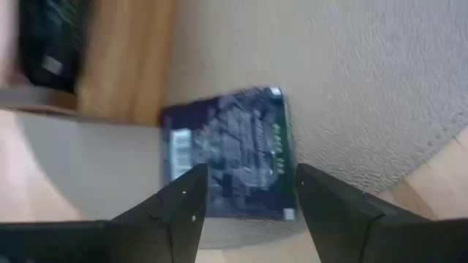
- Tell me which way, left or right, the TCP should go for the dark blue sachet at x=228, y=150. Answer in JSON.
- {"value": "left"}
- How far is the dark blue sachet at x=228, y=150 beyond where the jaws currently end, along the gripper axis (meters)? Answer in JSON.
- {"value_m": 0.013}
